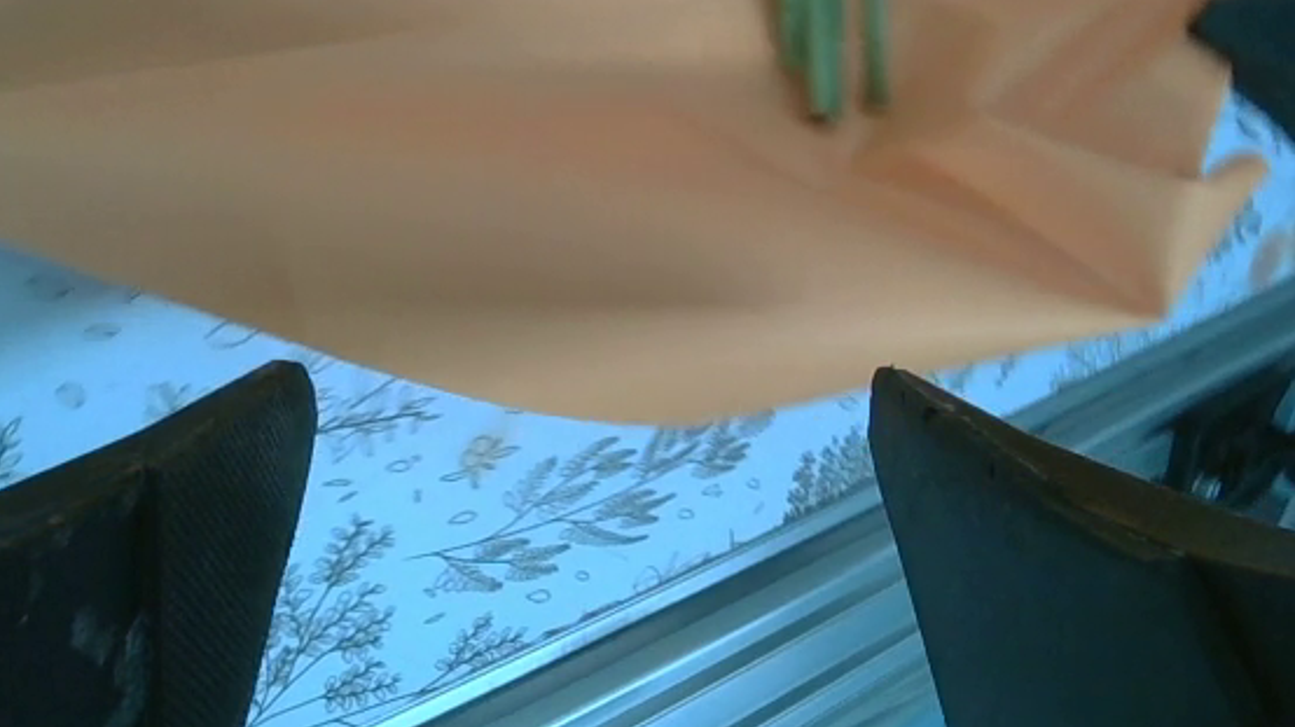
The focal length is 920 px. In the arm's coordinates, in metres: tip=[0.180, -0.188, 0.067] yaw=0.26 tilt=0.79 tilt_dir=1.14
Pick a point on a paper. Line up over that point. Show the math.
Paper: pixel (342, 31)
Going straight down, the gripper lands at: (450, 296)
Offset right in the picture ≈ -0.019 m
Offset up in the picture ≈ 0.055 m
Picture right, in the arm's axes = (cos(yaw), sin(yaw)) = (cos(0.26), sin(0.26)) = (0.966, 0.257)
Picture up, in the arm's axes = (-sin(yaw), cos(yaw)) = (-0.257, 0.966)
Move = offset right × picture right + offset up × picture up = -0.019 × (0.966, 0.257) + 0.055 × (-0.257, 0.966) = (-0.032, 0.048) m
Target = tip + move = (0.180, -0.188) + (-0.032, 0.048) = (0.148, -0.140) m
Distance to move = √((-0.032)² + 0.048²) = 0.058 m
Lined up already (within 0.02 m)? 0.058 ≥ 0.02, so no
